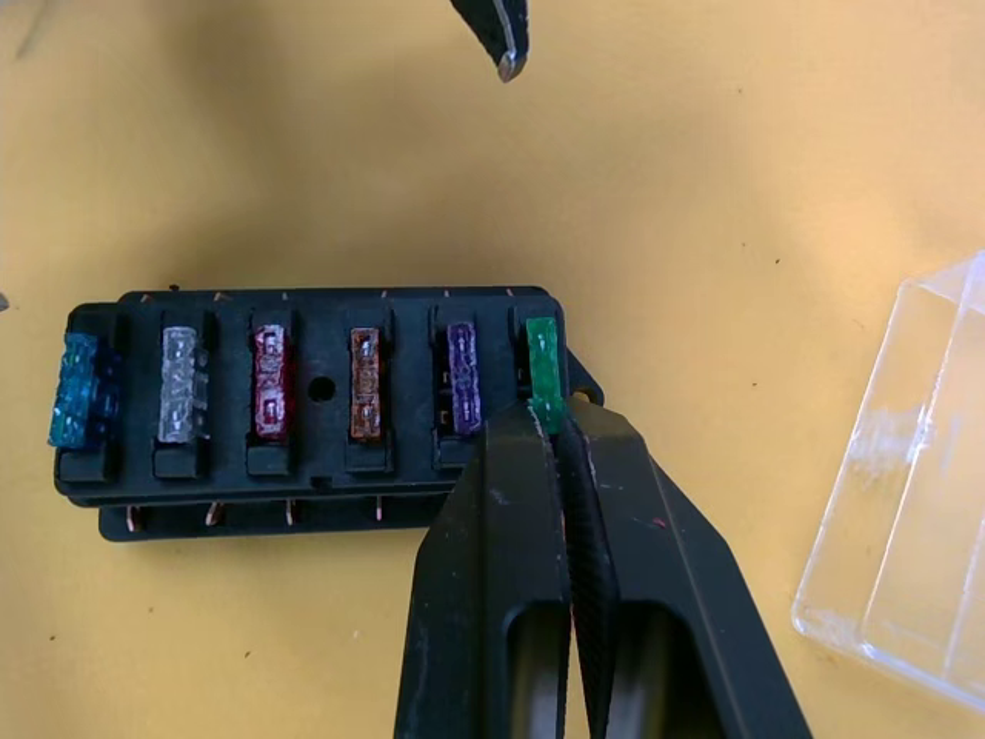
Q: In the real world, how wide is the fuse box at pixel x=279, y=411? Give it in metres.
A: 0.045
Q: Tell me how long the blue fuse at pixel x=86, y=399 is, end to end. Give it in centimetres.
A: 1.8
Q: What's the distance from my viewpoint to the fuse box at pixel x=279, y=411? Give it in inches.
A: 4.1
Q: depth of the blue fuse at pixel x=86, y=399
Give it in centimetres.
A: 9.7
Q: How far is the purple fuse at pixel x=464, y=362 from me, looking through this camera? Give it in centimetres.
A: 10.8
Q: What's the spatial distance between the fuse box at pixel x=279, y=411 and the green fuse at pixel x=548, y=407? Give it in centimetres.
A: 4.6
